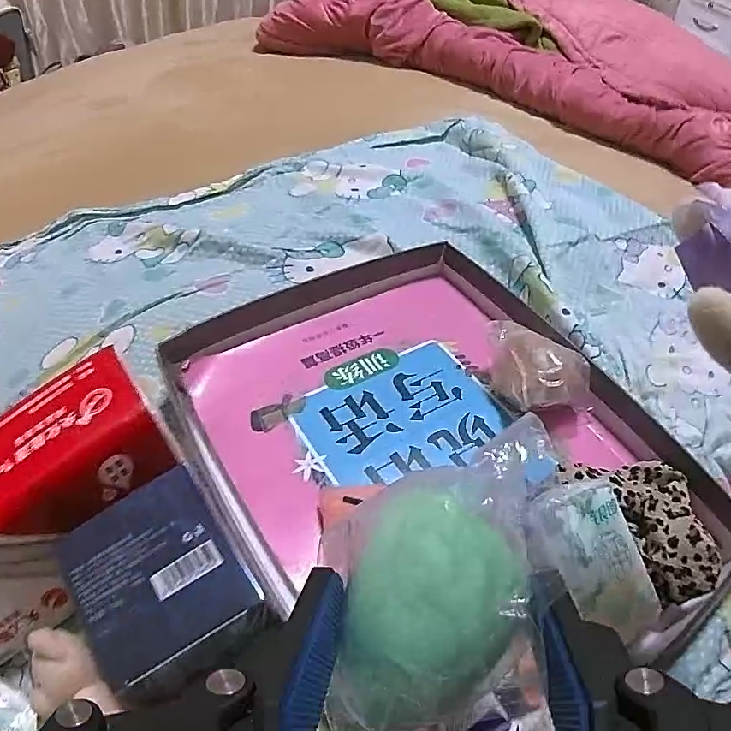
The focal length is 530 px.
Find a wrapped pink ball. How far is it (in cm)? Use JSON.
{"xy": [541, 373], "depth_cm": 29.1}
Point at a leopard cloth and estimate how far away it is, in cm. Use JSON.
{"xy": [669, 523], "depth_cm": 24.6}
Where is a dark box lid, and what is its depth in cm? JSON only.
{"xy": [721, 506], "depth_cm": 27.0}
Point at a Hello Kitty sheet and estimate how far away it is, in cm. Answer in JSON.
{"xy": [306, 232], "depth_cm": 43.2}
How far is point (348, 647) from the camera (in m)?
0.109
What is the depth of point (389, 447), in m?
0.297
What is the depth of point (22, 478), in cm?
17.2
